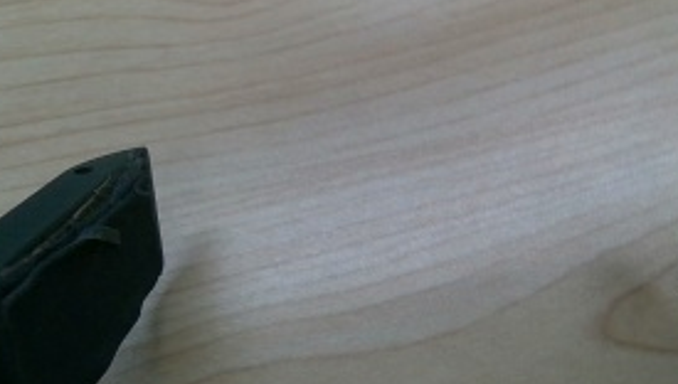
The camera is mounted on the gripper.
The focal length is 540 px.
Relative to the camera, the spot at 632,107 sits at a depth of 11.2 cm.
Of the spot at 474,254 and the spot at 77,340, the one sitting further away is the spot at 474,254.
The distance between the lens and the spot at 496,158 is 10.9 cm.
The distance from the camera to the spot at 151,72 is 12.2 cm.
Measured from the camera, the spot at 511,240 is 10.3 cm away.
